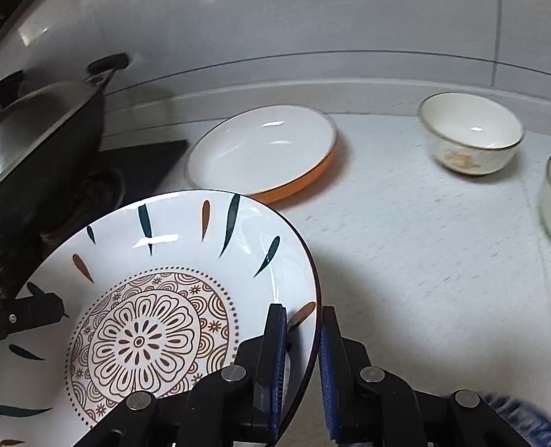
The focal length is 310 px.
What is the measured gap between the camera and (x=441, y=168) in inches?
12.07

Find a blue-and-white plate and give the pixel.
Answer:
(536, 434)

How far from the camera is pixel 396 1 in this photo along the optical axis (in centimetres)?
27.7

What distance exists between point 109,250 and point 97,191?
266 millimetres

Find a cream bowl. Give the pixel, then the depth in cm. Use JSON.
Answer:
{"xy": [470, 133], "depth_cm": 33.2}

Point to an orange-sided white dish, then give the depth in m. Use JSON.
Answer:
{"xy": [264, 148], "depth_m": 0.406}

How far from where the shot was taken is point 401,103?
14.52 inches

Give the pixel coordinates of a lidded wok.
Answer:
(23,163)

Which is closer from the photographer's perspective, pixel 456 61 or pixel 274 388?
pixel 274 388

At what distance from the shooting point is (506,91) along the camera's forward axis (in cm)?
29.2

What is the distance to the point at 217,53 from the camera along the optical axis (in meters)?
0.424

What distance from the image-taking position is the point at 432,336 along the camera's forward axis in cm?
19.5

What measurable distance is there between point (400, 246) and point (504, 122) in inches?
8.71

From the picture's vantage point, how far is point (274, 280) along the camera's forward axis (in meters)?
0.164

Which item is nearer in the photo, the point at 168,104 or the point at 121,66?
the point at 121,66

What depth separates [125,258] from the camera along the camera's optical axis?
218 mm

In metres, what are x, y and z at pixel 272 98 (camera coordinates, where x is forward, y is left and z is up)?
(0.444, 0.007, 0.188)

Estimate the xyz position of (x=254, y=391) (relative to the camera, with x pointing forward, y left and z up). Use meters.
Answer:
(0.075, 0.006, -0.045)

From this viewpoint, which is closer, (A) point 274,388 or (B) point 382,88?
(A) point 274,388

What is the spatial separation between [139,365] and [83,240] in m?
0.117

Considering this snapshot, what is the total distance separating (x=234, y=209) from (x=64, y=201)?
0.292 m
